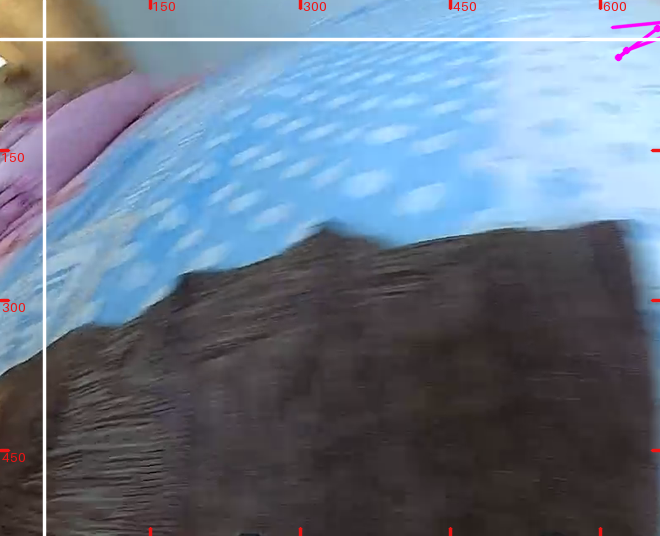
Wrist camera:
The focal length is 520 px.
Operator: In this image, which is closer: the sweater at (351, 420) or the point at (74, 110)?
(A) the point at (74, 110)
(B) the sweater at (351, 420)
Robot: B
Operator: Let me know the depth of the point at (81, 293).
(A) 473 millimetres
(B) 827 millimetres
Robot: A
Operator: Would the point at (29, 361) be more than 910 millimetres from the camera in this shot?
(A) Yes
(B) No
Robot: B
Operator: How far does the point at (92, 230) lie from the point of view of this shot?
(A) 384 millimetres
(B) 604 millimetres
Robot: B
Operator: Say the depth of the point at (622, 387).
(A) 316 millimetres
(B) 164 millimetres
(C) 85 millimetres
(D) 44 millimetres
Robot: B
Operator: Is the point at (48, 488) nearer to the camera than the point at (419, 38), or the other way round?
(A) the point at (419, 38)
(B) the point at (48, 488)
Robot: B
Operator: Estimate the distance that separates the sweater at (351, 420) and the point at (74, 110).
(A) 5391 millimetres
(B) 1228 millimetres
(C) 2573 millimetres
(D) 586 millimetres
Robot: B
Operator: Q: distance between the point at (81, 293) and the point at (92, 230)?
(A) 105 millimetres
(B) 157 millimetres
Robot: B
